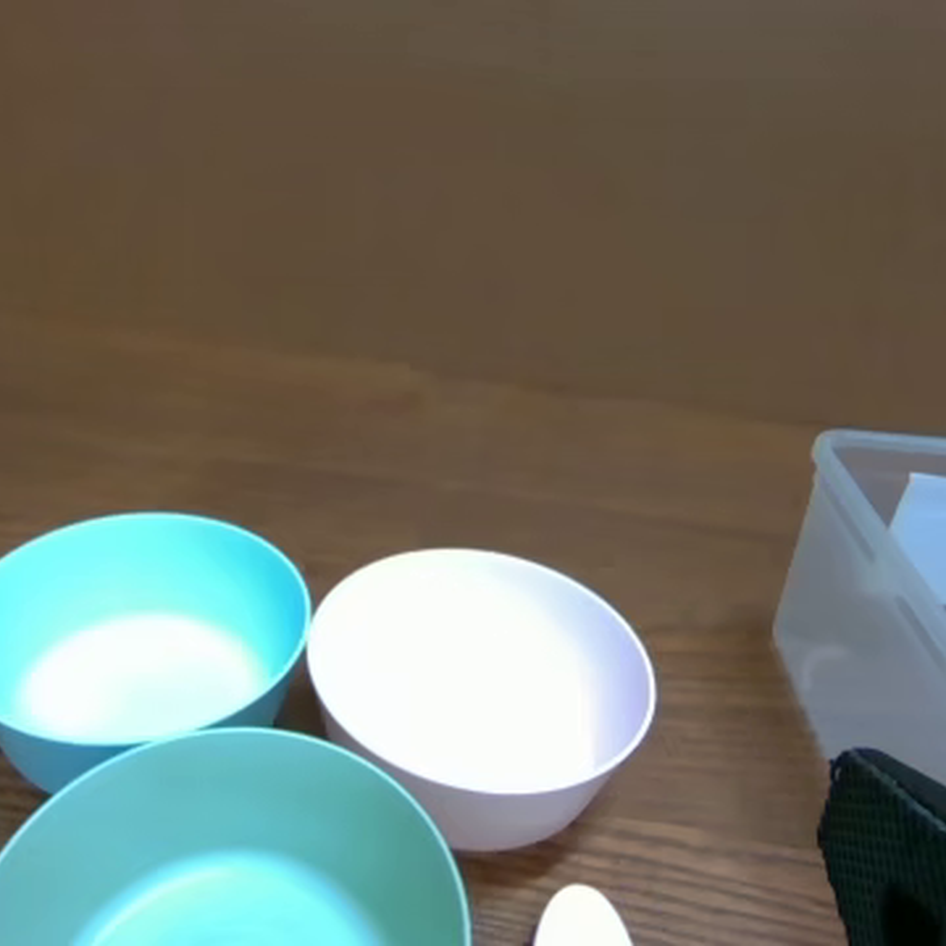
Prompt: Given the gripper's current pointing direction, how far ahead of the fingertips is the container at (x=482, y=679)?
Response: Close to 201 millimetres.

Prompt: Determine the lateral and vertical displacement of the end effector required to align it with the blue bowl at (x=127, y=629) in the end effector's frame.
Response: You'd move 116 millimetres left and 137 millimetres down.

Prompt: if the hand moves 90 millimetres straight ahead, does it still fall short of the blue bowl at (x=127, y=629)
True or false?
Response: true

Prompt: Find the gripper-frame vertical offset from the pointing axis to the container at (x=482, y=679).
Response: The gripper should go 151 millimetres down.

